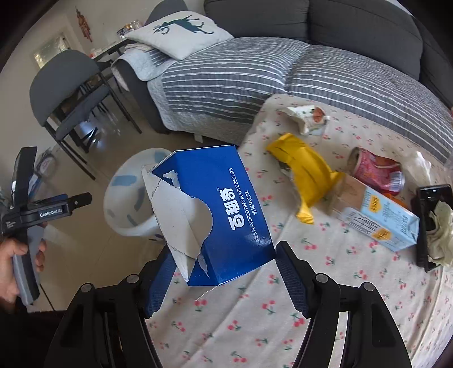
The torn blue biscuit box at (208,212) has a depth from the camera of 9.8 centimeters.
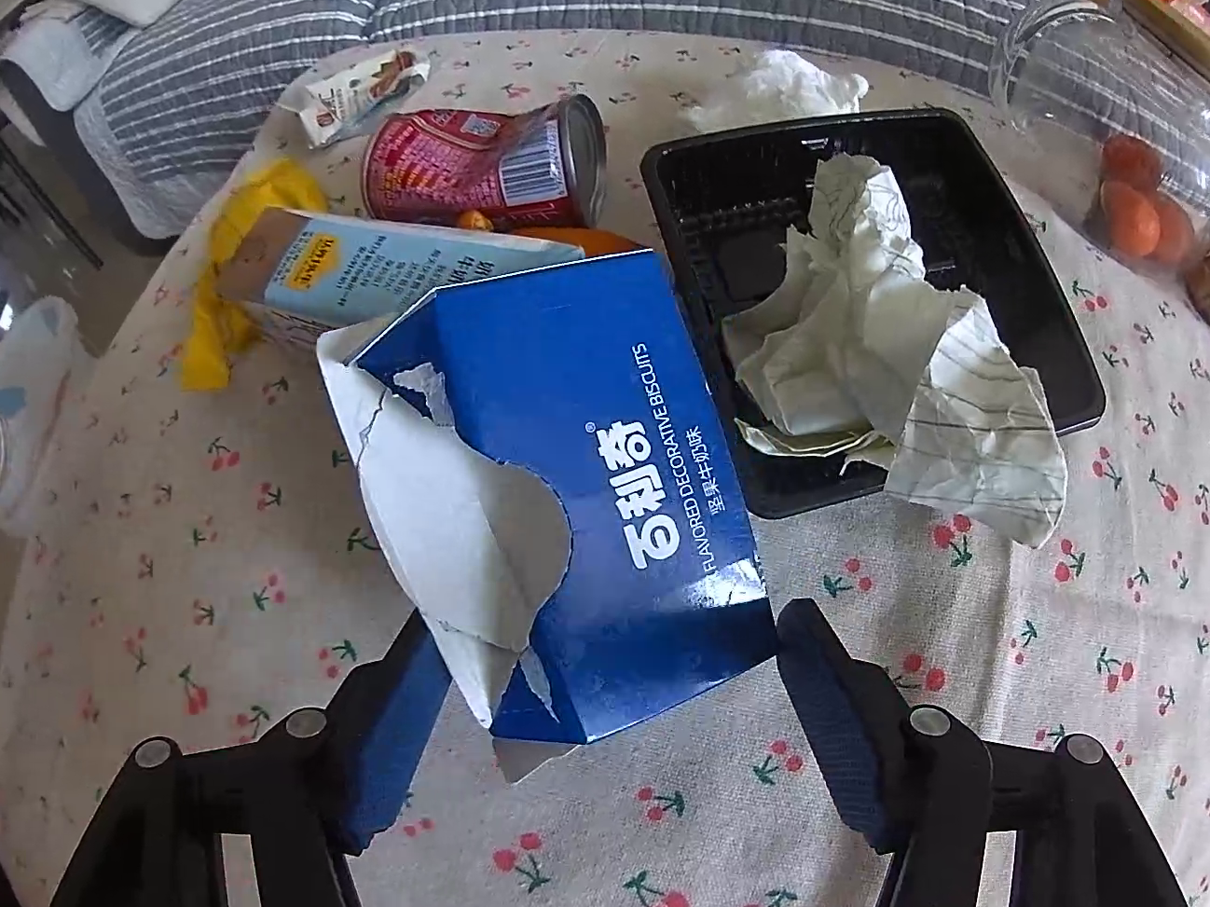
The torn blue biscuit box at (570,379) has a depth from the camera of 10.2 centimeters.
